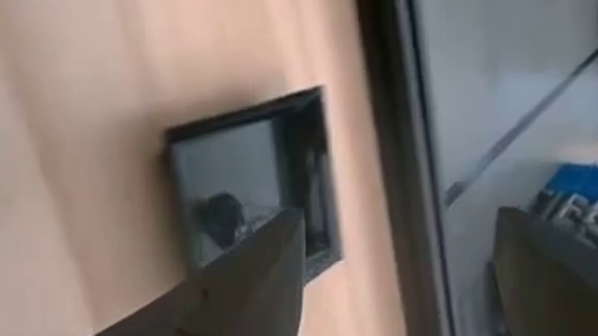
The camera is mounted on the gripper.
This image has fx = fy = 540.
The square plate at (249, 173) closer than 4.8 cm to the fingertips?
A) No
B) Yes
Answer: A
